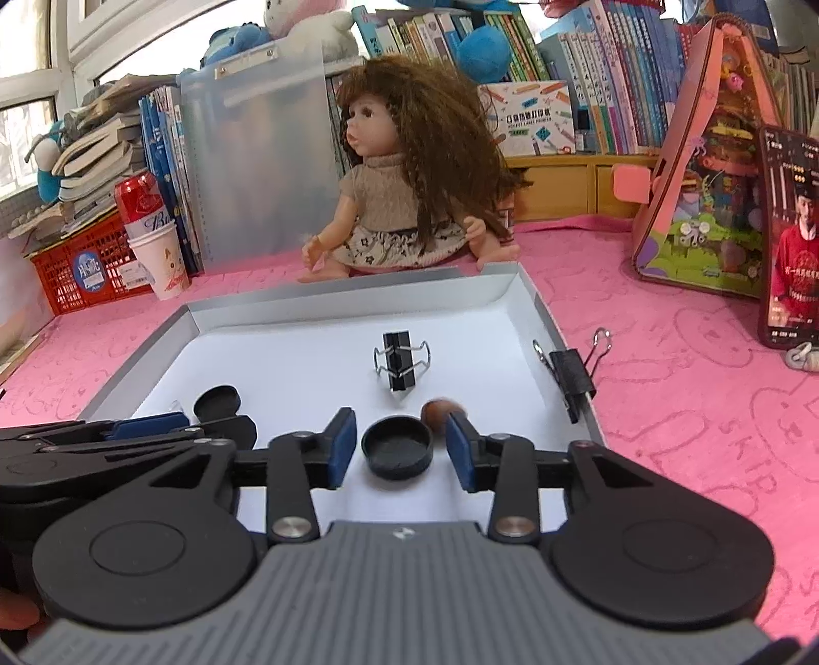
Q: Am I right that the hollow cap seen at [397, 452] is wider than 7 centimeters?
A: No.
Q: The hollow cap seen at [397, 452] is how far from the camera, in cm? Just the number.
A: 17.7
